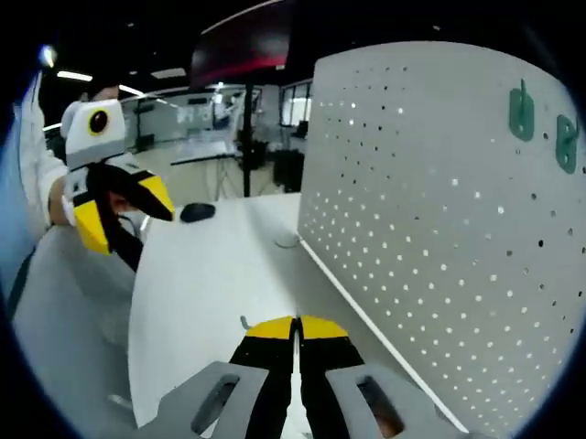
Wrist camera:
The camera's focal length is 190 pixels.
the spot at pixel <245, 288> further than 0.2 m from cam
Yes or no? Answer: yes
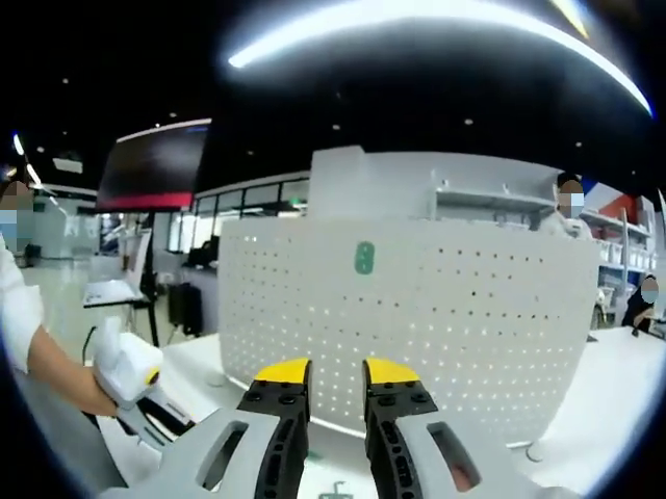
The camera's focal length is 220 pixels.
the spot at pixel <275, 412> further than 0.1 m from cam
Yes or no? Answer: no
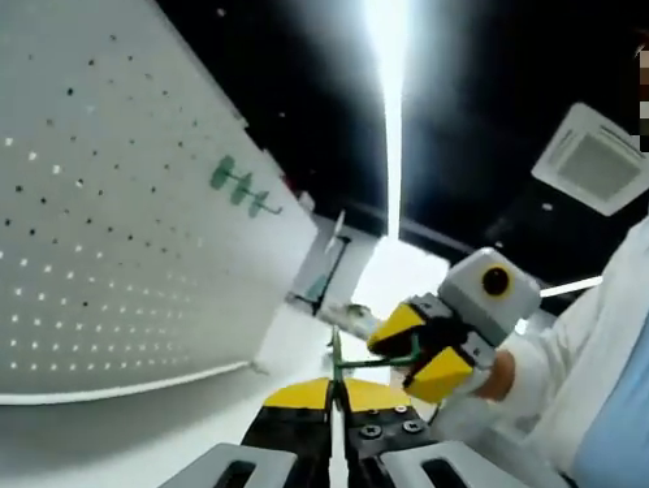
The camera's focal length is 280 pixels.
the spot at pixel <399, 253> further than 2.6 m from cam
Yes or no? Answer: yes
